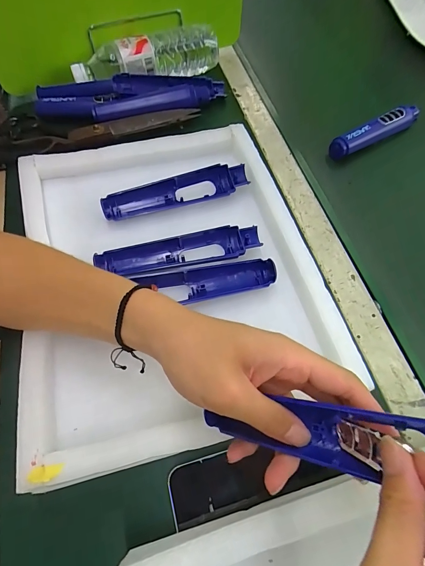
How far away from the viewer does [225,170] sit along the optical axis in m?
0.40

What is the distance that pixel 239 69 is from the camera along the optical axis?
0.56m

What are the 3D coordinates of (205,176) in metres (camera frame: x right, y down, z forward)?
(-0.009, -0.129, 0.396)

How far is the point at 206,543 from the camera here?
21.8cm

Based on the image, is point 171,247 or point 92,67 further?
point 92,67

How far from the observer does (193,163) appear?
0.43 m

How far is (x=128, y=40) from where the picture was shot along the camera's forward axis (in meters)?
0.48

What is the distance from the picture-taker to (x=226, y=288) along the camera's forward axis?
338 millimetres

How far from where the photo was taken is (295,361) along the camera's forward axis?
0.659 feet

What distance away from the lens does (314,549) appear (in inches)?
9.00

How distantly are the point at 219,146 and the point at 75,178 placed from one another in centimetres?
18.7

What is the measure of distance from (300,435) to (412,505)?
0.233ft

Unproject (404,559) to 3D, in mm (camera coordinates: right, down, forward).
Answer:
(81, 116, 137)

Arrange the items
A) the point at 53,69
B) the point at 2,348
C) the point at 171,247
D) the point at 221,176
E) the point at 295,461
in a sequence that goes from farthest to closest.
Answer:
the point at 2,348 > the point at 53,69 > the point at 221,176 > the point at 171,247 > the point at 295,461

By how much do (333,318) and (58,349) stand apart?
0.847ft

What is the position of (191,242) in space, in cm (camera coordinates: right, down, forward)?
(-2.3, -4.5, 35.8)

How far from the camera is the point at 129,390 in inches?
11.43

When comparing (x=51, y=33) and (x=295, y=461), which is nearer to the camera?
(x=295, y=461)

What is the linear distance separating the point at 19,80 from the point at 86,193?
0.694 ft

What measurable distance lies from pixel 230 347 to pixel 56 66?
1.587 feet

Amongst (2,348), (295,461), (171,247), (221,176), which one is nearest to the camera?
(295,461)

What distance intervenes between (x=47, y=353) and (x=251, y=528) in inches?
8.40
